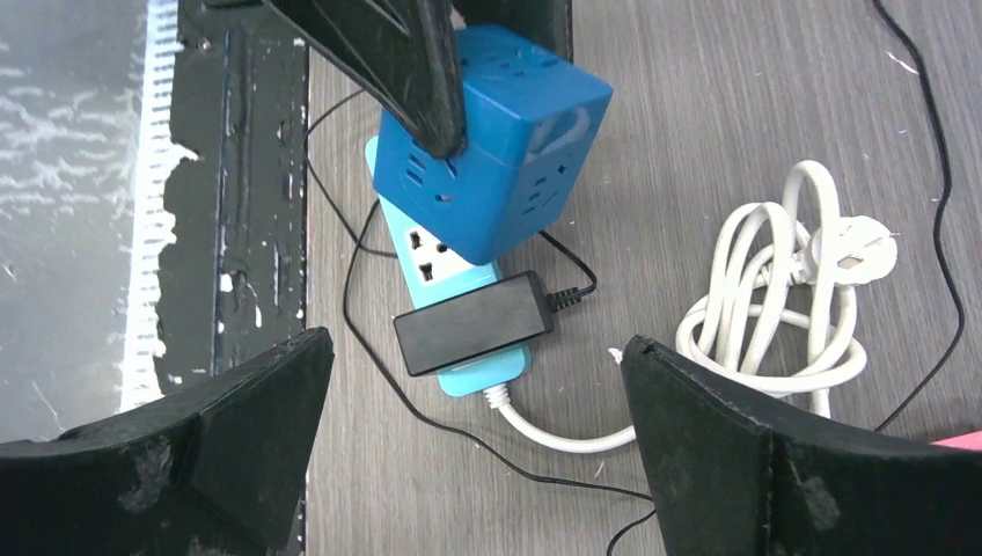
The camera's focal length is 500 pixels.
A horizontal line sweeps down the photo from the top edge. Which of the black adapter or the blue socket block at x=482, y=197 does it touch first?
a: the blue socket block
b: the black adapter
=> a
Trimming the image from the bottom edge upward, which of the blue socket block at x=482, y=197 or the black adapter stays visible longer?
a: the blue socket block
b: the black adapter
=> a
